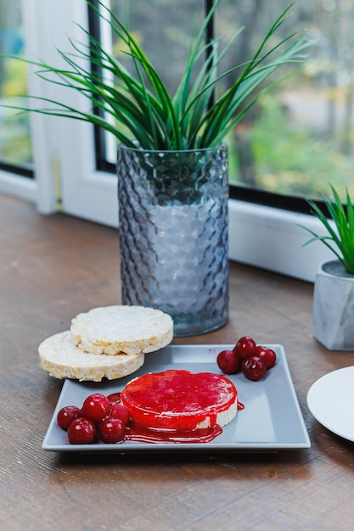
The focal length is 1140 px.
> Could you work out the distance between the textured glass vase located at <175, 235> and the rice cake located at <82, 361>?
Just about 166 millimeters.
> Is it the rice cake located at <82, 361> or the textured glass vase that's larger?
The textured glass vase is the larger one.
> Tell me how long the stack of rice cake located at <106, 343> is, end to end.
Looks like 120 millimeters.
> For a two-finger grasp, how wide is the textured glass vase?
The textured glass vase: about 100 millimeters.
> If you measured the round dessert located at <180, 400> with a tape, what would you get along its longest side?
I'd say 92 millimeters.
